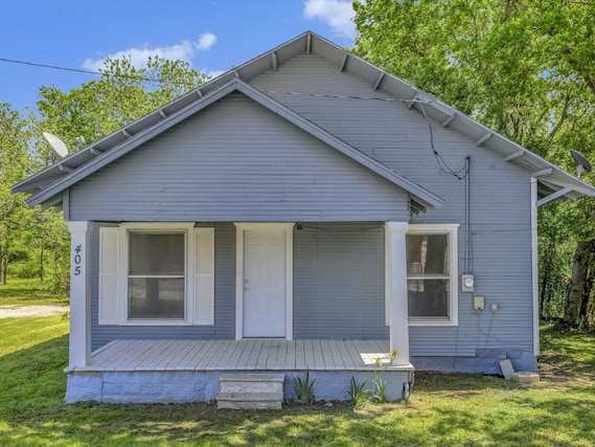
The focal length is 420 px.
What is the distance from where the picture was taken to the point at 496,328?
720cm

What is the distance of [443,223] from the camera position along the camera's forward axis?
7293 millimetres

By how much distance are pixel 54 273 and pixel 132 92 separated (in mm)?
10397

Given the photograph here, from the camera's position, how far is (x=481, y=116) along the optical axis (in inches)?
469

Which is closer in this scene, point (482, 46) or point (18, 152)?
point (482, 46)

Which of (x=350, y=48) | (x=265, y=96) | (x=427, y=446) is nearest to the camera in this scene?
(x=427, y=446)

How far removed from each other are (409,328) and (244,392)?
10.4 ft

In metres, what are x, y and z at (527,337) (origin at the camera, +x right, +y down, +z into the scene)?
(3.95, 1.96, 7.16)

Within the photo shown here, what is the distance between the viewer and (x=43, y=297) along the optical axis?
20418 millimetres

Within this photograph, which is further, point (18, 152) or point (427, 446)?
point (18, 152)

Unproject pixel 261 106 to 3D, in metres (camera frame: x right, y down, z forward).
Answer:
(-0.49, -1.64, 5.93)

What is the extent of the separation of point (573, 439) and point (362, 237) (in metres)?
4.04

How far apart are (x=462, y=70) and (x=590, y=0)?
3192mm

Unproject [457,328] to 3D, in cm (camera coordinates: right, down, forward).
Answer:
(277, 181, 724)

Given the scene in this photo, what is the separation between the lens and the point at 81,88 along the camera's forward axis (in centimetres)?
2722

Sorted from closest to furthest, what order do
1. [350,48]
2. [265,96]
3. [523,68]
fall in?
[265,96] < [523,68] < [350,48]

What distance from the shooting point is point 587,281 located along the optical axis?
425 inches

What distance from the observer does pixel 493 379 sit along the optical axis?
6.88 m

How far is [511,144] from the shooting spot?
6.82m

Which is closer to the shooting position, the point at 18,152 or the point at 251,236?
the point at 251,236

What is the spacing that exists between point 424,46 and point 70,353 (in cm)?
1311

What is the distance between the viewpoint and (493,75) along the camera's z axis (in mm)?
11228

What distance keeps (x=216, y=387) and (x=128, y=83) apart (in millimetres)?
22475
